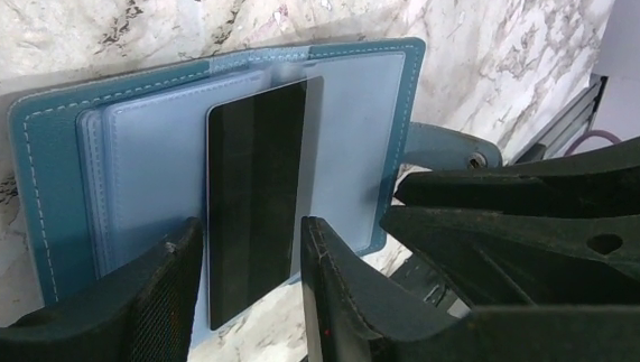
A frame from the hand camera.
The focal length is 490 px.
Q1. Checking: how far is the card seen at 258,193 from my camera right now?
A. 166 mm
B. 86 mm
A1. A

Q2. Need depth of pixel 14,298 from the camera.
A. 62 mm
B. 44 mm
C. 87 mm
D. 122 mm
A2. D

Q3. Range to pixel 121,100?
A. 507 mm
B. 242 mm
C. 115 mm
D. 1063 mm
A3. C

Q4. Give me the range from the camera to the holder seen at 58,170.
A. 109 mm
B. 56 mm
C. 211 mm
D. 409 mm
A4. A

